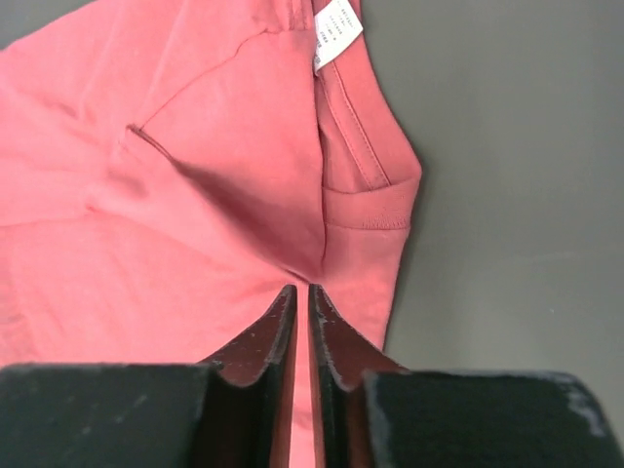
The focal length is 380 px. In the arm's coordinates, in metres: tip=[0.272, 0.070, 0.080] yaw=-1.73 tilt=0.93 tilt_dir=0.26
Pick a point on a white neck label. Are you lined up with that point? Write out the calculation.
White neck label: at (337, 34)
Where the gripper would land if it went straight down: (360, 269)
Error right in the picture ≈ -0.014 m
Error up in the picture ≈ 0.125 m
Picture right, in the arm's axes = (cos(yaw), sin(yaw)) = (cos(-1.73), sin(-1.73)) = (-0.159, -0.987)
Picture up, in the arm's axes = (-sin(yaw), cos(yaw)) = (0.987, -0.159)
Move = error right · picture right + error up · picture up = -0.014 · (-0.159, -0.987) + 0.125 · (0.987, -0.159) = (0.126, -0.006) m
Goal = tip + move = (0.272, 0.070) + (0.126, -0.006) = (0.398, 0.064) m
Distance to move = √(0.126² + (-0.006)²) = 0.126 m
Lined up (within 0.02 m)? 0.126 ≥ 0.02, so no
